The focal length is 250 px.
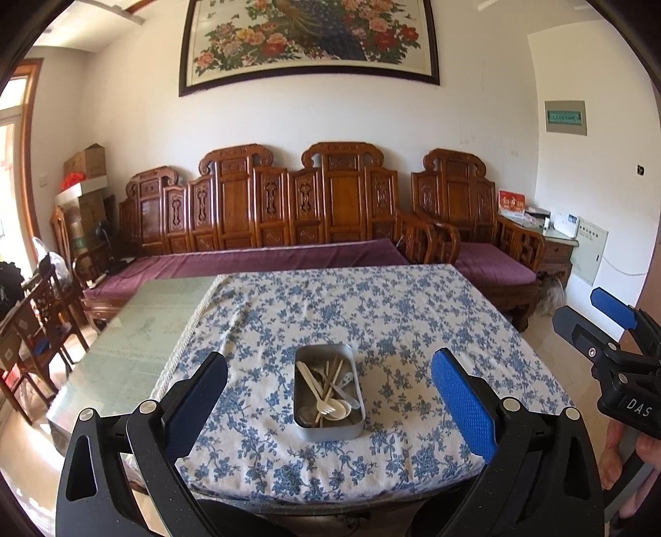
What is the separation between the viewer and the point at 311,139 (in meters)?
1.467

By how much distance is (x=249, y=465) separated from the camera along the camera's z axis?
33.6 cm

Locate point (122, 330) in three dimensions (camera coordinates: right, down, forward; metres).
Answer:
(-0.703, 0.167, 0.640)

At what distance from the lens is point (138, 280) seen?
3.962ft

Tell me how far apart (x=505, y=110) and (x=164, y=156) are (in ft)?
8.726

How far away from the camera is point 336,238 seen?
162.3cm

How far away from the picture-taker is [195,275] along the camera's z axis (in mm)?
1246

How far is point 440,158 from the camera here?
1.489 metres

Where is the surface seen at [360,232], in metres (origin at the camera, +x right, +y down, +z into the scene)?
(0.195, -0.313, 1.619)

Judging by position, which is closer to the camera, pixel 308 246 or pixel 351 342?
pixel 351 342

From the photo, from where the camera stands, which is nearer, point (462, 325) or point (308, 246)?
point (462, 325)

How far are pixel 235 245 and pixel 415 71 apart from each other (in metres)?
1.747

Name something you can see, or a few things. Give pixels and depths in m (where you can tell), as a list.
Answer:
- armchair [475,231]: 1.626 m
- glass-topped table [140,330]
- blue floral tablecloth [413,322]: 0.698 m
- grey metal tin [355,429]: 0.374 m
- carved wooden sofa [268,215]: 1.567 m

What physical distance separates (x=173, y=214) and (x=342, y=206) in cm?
119.7

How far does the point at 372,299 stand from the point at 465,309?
1.022ft

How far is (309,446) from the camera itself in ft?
1.250

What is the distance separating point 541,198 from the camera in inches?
62.18

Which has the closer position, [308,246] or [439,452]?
[439,452]
